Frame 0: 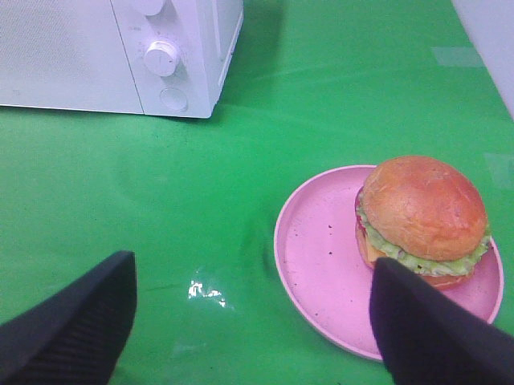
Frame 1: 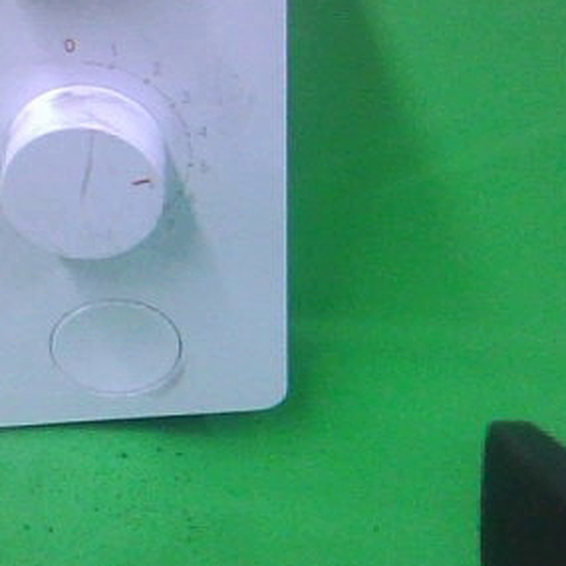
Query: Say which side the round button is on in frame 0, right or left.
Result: Left
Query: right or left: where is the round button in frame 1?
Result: Left
